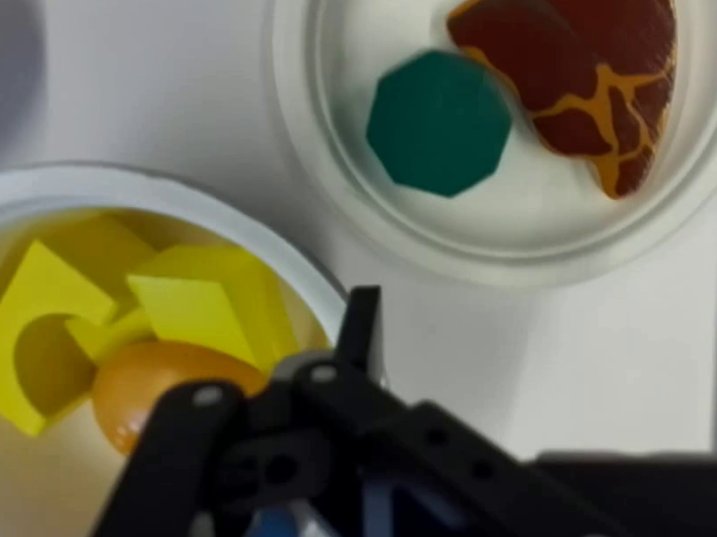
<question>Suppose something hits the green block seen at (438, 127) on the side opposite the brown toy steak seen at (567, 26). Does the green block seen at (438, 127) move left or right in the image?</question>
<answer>right</answer>
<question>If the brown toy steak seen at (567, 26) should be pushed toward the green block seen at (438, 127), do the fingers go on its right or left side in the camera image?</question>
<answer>right</answer>
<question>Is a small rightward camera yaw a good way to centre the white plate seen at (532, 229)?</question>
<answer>yes</answer>
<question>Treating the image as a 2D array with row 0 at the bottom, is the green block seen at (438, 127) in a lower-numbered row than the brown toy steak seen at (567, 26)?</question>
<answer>yes</answer>
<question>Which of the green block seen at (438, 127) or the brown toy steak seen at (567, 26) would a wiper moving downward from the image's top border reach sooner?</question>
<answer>the brown toy steak</answer>
